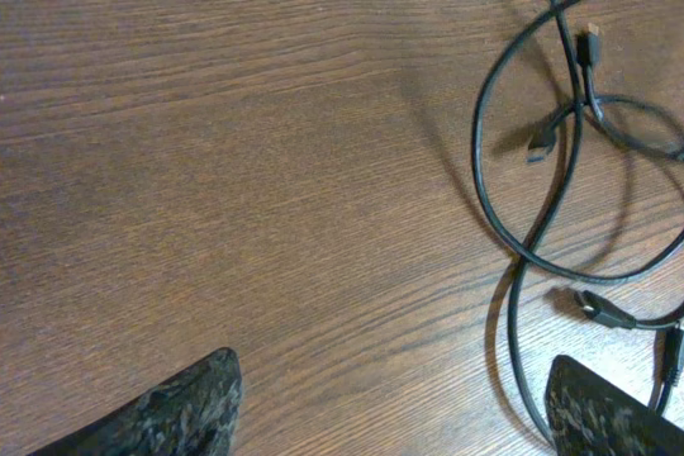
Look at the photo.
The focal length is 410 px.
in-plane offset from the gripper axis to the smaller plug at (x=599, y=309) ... 13.0 cm right; 9.3 cm down
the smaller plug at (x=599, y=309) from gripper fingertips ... 21.7 cm
